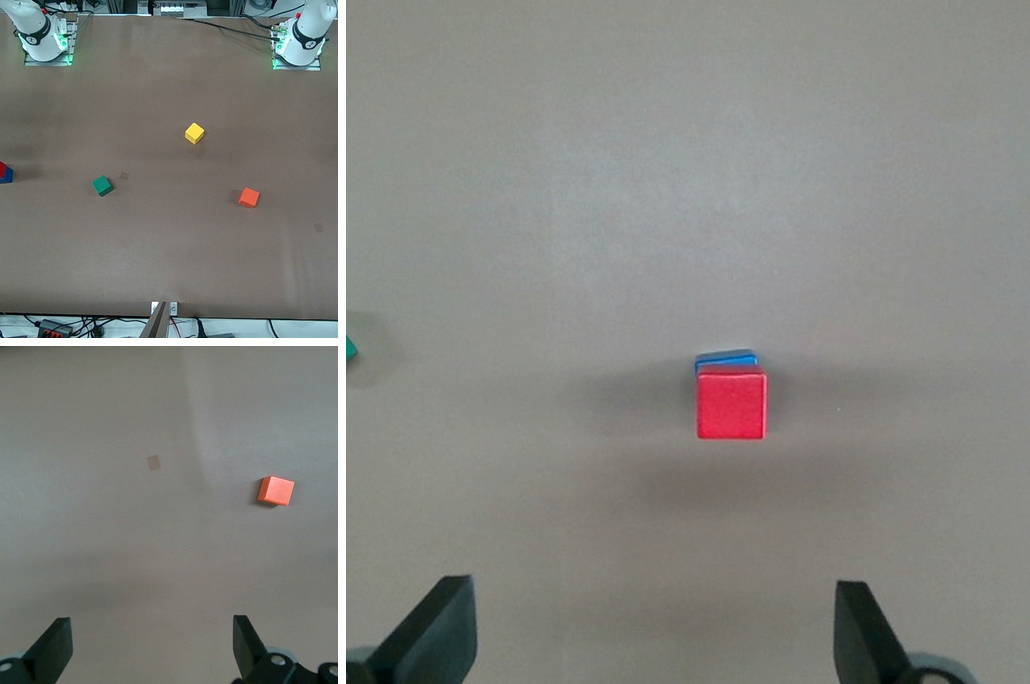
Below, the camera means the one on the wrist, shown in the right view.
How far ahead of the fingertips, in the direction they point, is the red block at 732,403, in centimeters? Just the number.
28.1
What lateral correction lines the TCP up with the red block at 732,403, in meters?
right by 0.036
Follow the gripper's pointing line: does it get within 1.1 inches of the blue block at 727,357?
No
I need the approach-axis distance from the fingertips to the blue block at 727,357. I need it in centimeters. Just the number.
33.6
